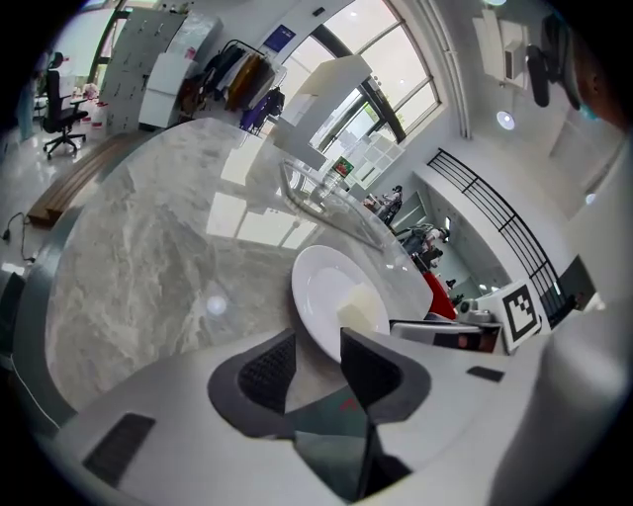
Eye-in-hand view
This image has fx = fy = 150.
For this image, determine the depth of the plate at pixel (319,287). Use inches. Approximately 5.9 inches.
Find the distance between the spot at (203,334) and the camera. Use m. Approximately 0.070 metres.
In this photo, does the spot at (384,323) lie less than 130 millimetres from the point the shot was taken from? No.
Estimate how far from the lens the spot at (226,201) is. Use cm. Approximately 15.1 centimetres.
